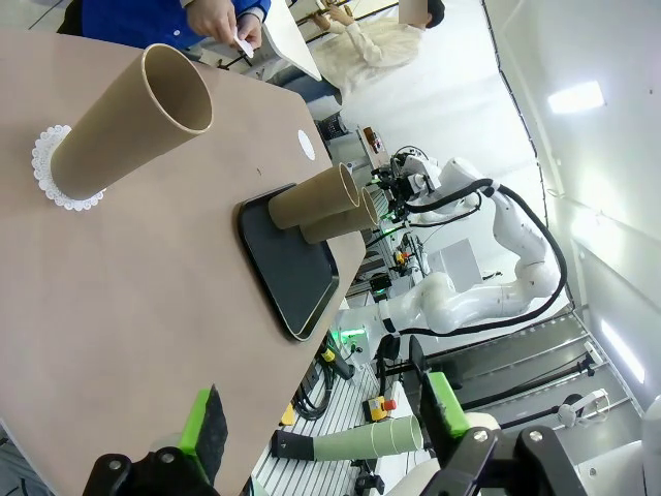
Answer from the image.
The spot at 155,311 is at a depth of 14.7 inches.
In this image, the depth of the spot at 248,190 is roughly 25.7 inches.
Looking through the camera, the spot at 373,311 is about 46.2 inches away.
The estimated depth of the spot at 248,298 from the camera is 21.7 inches.
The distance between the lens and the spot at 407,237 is 115.5 inches.
